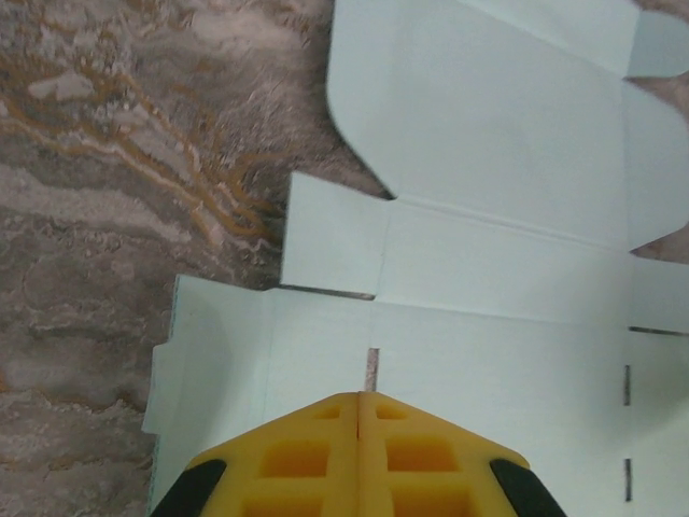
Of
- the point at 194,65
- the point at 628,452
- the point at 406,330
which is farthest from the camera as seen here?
the point at 628,452

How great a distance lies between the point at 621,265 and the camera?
0.728 ft

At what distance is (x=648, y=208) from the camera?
23.6cm

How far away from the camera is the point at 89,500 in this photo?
0.120 m

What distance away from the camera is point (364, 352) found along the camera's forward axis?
0.158m

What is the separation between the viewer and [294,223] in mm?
152

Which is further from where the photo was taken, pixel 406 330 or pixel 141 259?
pixel 406 330

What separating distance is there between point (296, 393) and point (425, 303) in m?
0.062

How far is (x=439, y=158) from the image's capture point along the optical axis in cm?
18.1

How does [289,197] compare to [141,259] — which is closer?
[141,259]

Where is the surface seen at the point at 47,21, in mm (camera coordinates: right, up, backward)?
(-92, 72, -127)

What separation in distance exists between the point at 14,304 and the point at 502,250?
0.179 meters

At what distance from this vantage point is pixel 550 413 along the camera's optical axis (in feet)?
0.630

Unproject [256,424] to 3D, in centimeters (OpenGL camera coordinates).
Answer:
(-3.1, -5.5, -14.0)

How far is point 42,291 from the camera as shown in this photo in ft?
0.393

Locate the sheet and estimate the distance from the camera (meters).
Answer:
(484, 303), 0.183 meters

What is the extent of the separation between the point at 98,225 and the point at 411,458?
0.112 metres

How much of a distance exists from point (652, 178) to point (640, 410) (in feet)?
0.425
